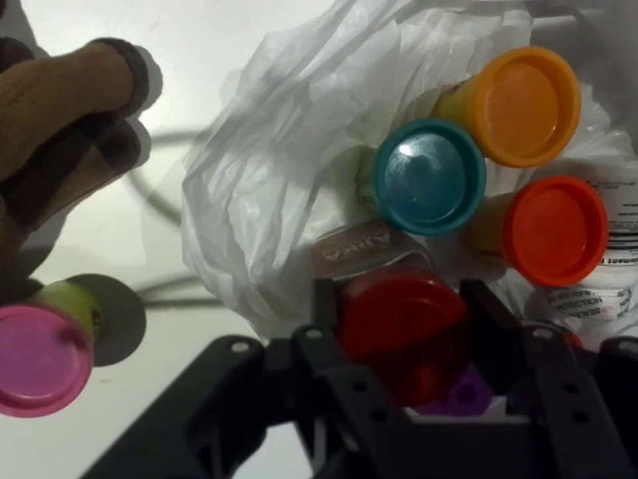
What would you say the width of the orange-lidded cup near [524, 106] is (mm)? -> 52 mm
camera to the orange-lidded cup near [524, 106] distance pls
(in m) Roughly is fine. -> 0.22 m
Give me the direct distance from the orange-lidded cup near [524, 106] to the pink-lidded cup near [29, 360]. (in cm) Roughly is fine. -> 24 cm
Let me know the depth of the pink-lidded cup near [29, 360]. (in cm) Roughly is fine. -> 21 cm
